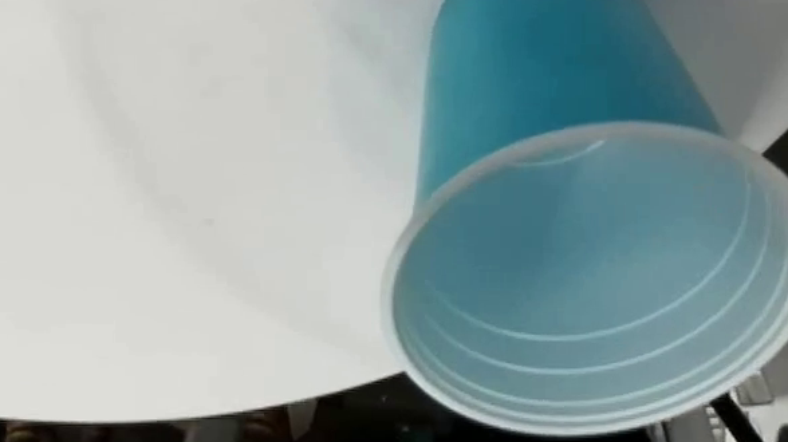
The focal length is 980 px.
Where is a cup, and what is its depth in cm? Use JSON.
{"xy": [586, 182], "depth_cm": 27.8}
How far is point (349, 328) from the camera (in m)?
0.39
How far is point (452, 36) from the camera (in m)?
0.26
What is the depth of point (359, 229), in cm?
35.0
